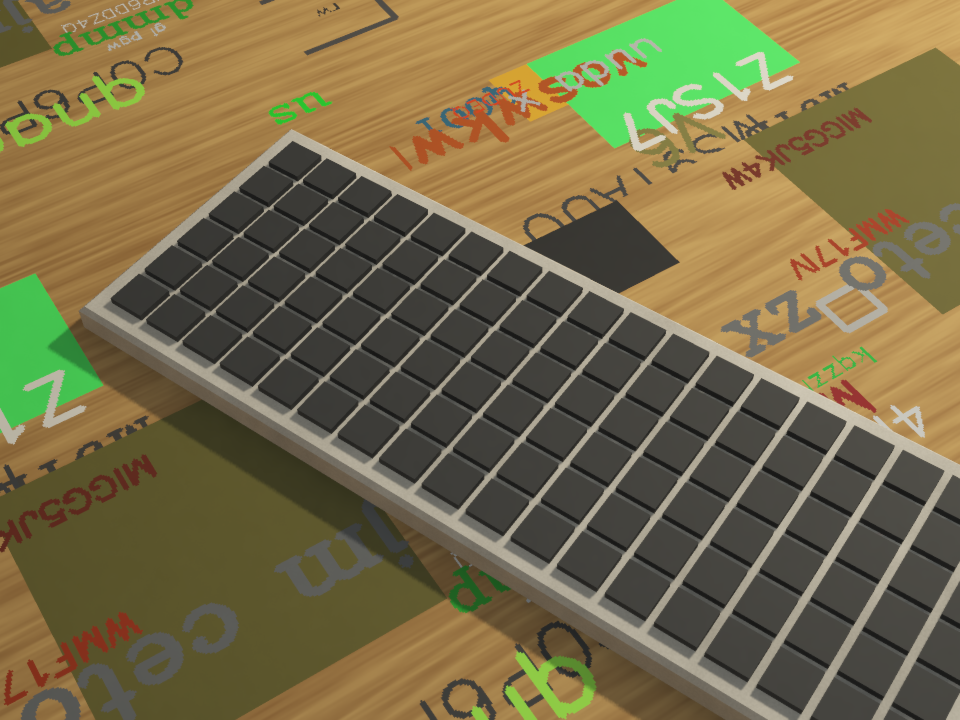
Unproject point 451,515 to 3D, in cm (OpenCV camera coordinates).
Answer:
(-1.0, 5.4, 48.3)

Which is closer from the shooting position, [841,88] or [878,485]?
[878,485]

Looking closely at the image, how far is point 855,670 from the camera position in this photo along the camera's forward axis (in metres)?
0.443

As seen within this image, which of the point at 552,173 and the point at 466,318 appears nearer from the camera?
the point at 466,318

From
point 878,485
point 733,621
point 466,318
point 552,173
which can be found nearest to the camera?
point 733,621

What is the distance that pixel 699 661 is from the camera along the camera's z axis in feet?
1.470

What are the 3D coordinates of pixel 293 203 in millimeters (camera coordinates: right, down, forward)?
(-78, -65, 576)

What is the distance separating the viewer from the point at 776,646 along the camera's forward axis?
451mm

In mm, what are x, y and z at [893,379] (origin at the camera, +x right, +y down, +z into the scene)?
(161, 8, 539)

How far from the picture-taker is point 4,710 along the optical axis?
0.452 meters

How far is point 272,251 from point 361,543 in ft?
0.446

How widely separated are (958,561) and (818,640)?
0.060m

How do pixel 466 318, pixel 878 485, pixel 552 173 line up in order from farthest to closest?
pixel 552 173 > pixel 466 318 > pixel 878 485

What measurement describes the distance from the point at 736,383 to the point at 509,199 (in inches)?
5.61

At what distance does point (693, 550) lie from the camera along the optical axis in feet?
1.547

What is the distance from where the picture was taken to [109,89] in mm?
647

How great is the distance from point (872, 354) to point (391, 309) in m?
0.191

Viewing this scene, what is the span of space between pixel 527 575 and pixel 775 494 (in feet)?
0.304

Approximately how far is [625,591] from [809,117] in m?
0.276

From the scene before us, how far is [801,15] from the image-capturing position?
2.237 feet

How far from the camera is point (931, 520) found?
1.569 feet

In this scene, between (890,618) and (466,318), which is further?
(466,318)

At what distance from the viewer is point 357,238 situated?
0.563 metres
